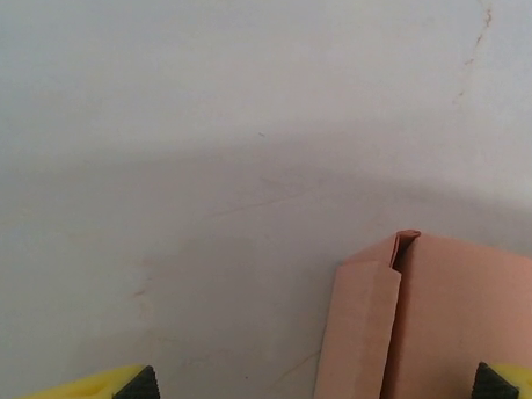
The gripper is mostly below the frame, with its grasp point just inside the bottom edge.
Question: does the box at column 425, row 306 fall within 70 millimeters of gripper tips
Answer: Yes

